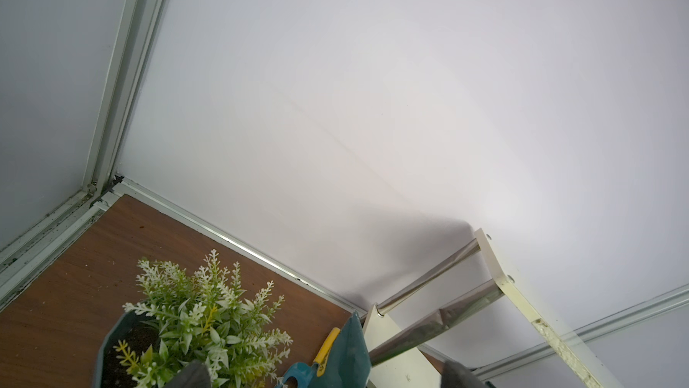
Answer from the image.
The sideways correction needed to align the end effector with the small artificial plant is 0.093 m left.
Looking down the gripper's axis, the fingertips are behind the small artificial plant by 0.088 m.
